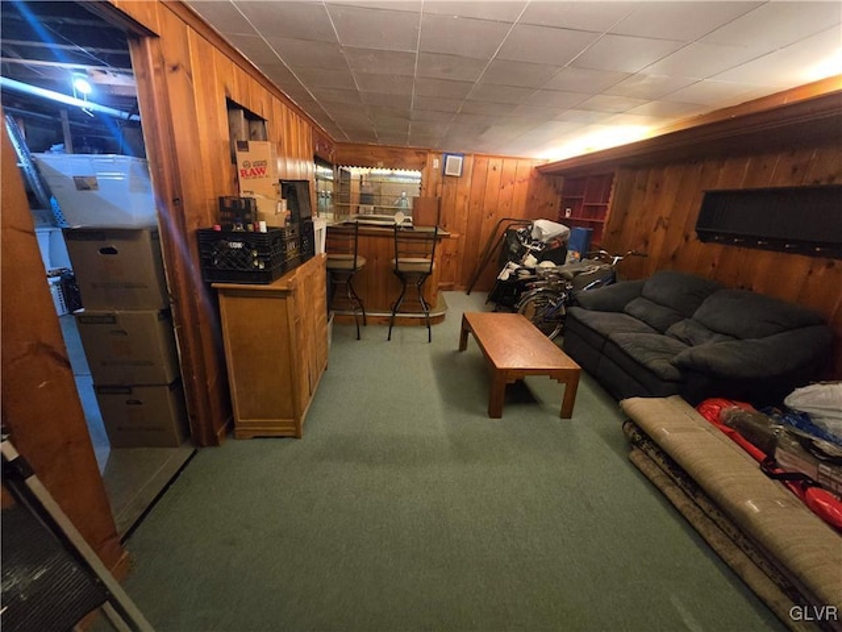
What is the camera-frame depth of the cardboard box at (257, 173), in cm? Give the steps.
Edges: (256, 140), (256, 195)
Actual size parallel to the image plane: about 31.8 cm
Size in the image = 195 - 140 = 55 px
Focal length: about 330 px
Distance from the camera = focal length * actual size / size in the image = 330 * 31.8 / 55 = 190.8 cm
